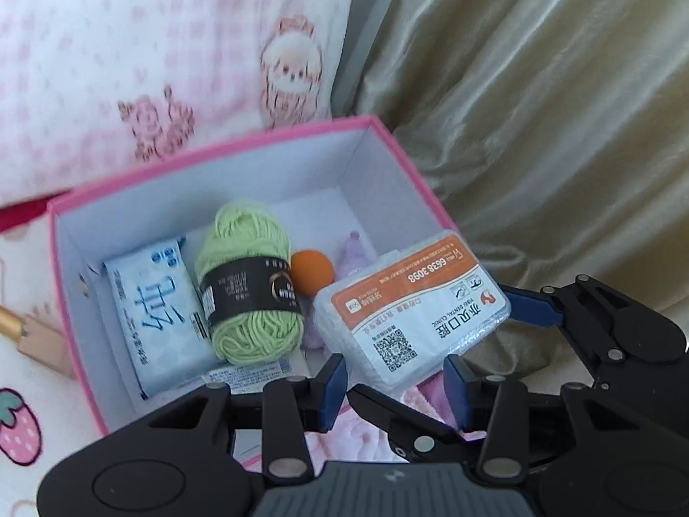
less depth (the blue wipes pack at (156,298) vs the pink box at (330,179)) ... The blue wipes pack.
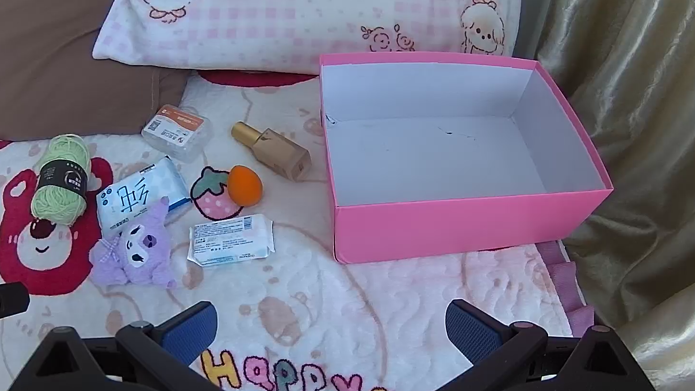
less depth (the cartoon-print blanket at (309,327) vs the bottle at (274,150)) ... The cartoon-print blanket.
